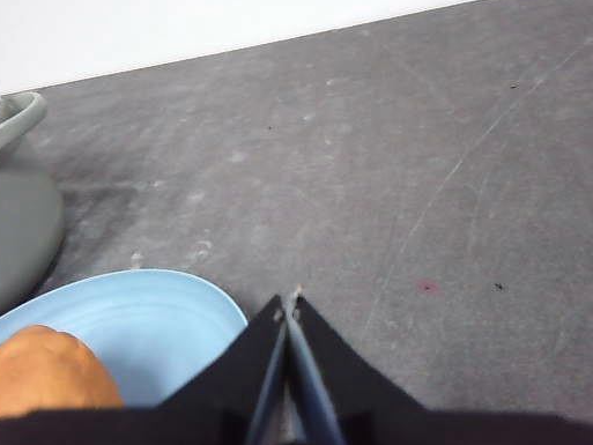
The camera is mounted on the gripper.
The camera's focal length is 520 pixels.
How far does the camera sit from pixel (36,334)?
About 0.245m from the camera.
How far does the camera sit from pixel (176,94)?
About 0.651m from the camera.
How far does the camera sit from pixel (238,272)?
About 0.341m from the camera.
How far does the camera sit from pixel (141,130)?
About 0.580m from the camera.
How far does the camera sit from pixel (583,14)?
About 0.551m from the camera.
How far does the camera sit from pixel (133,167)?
About 0.508m from the camera.
